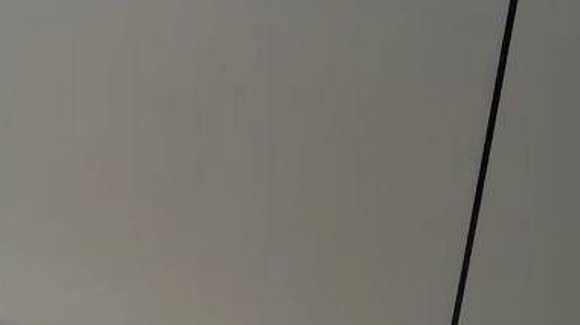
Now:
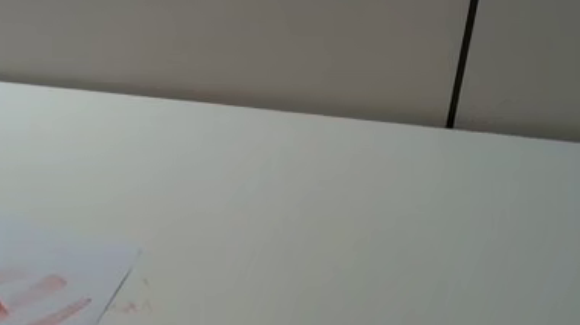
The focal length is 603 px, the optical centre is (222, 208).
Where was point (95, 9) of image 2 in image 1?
[135, 296]
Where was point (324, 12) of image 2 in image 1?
[332, 322]
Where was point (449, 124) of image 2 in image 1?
out of view
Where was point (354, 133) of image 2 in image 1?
out of view
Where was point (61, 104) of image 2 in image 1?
out of view
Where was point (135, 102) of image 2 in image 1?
out of view
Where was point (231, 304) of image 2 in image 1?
out of view
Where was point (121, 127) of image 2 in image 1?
out of view
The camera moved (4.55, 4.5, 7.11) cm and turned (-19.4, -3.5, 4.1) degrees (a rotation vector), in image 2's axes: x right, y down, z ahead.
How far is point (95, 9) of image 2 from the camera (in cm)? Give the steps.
In image 1: (135, 296)
Lens distortion: small
With the camera's turn undone = (135, 296) rotated by (19.4, 3.5, -4.1) degrees = (171, 95)
Disparity in y = 95 - 9 = 86 px
Pixels from centre = 95 - 208 = -113 px
Depth = (focal length * move down - pixels from centre * move ahead) / disparity = (603 * 4.5 - (-113) * 7.11) / 86 = (2713.5 - (-803.43)) / 86 = 3516.93 / 86 = 40.9 cm
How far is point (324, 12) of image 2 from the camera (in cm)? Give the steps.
In image 1: (332, 322)
Lens distortion: small
With the camera's turn undone = (332, 322) rotated by (19.4, 3.5, -4.1) degrees = (371, 106)
Disparity in y = 106 - 12 = 94 px
Pixels from centre = 106 - 208 = -102 px
Depth = (focal length * move down - pixels from centre * move ahead) / disparity = (603 * 4.5 - (-102) * 7.11) / 94 = (2713.5 - (-725.22)) / 94 = 3438.72 / 94 = 36.6 cm
